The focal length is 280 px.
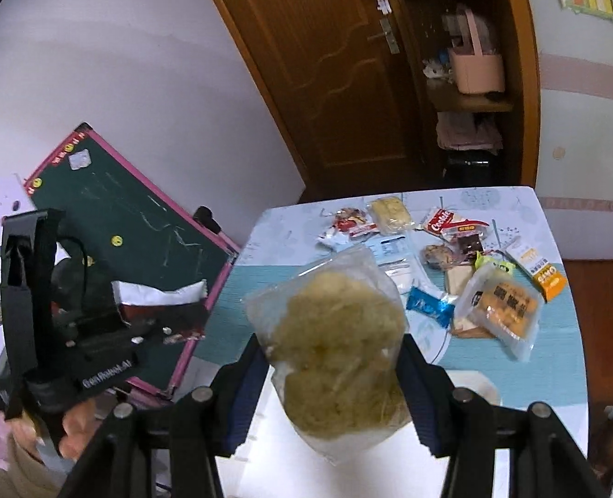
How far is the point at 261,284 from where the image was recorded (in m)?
0.56

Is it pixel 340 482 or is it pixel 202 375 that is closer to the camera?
pixel 340 482

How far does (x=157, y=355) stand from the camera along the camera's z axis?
0.64 m

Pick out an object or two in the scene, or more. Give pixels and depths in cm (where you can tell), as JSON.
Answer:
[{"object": "tray", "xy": [473, 384]}, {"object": "orange-cracker bag", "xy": [501, 312], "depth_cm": 27.7}]

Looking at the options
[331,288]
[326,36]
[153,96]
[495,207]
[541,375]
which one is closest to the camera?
[331,288]

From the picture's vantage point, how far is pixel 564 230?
0.77m

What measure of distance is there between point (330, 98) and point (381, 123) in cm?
31.5

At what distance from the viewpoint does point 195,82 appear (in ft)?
3.51

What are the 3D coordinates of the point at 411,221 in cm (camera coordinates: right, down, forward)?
(19.0, -5.1, 48.7)

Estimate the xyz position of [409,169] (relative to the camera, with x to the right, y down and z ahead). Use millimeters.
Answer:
(604, -486, 1565)

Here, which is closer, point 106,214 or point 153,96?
point 106,214

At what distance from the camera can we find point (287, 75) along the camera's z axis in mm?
1360

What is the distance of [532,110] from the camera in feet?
1.77

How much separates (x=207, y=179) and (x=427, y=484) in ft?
4.18

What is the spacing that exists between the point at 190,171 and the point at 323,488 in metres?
1.17

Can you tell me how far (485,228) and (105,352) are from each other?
1.673ft

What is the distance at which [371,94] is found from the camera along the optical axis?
51.29 inches

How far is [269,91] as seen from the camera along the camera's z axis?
146.8 centimetres
